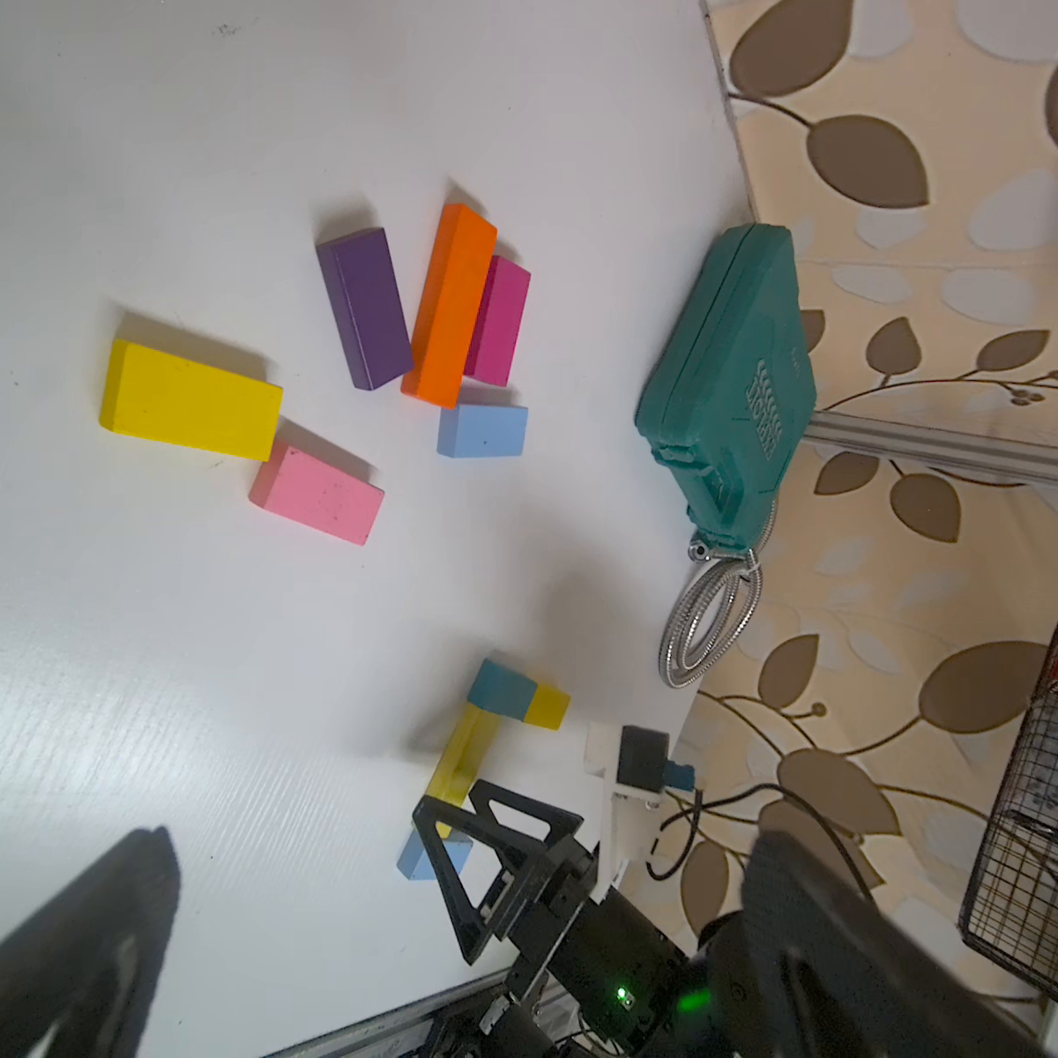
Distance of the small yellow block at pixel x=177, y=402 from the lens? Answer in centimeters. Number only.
21.5
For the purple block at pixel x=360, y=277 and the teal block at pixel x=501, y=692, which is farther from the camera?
teal block
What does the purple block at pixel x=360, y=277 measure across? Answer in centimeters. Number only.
3.1
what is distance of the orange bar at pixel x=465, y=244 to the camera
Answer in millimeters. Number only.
290
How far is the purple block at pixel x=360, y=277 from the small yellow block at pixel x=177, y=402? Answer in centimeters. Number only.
9.3
